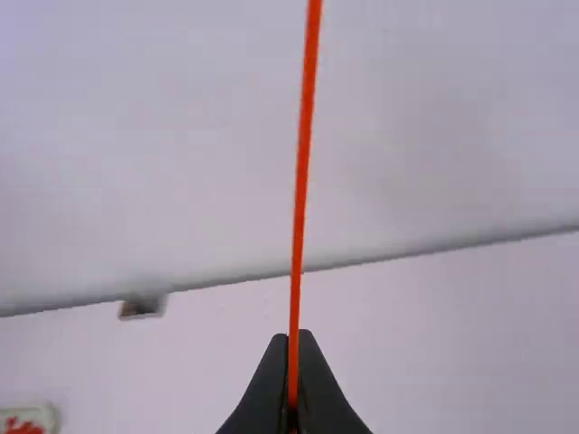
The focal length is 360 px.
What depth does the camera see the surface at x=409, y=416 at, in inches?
~12.2 inches

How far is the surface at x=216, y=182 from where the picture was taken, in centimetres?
~35.1 centimetres

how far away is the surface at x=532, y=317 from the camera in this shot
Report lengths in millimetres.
~339 millimetres

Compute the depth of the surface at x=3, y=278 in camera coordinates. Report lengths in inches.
~18.7 inches

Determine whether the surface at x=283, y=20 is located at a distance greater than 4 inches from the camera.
Yes

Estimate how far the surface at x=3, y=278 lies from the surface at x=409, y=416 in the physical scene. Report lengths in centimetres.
~53.0 centimetres

